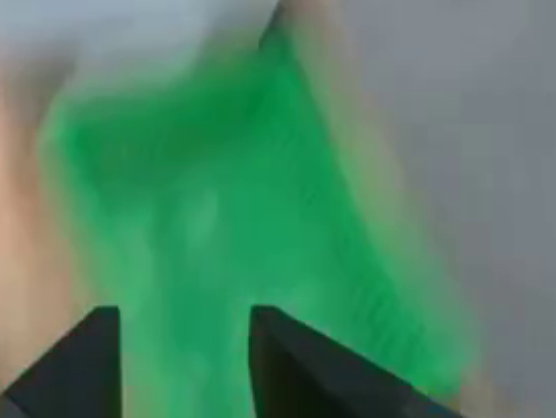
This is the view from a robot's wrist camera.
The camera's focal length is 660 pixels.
what is distance between the spot at <110, 21> and the spot at <231, 412>
1. 39.1 centimeters
2. 20.7 centimeters
3. 11.0 centimeters
4. 5.8 centimeters
Answer:
2.
What's the depth to the spot at <110, 21>?
1. 34.2 centimeters
2. 62.3 centimeters
3. 18.7 centimeters
Answer:
1.
Verify: the spot at <231, 412> has smaller depth from the camera than the spot at <318, 402>.
1. No
2. Yes
Answer:
1.
Assess if the spot at <328, 321> is at a larger distance from the camera than the spot at <540, 15>.
1. Yes
2. No
Answer:
2.
What's the z-distance of the spot at <90, 172> from the camera?
1. 56.9 centimeters
2. 208.0 centimeters
3. 29.8 centimeters
4. 108.8 centimeters
Answer:
3.
What depth would a depth sensor at the camera report for the spot at <251, 288>?
1. 29.5 centimeters
2. 64.7 centimeters
Answer:
1.
Give an estimate of the distance between the spot at <328, 321> and the spot at <90, 172>.
1. 12.5 centimeters
2. 6.6 centimeters
Answer:
1.
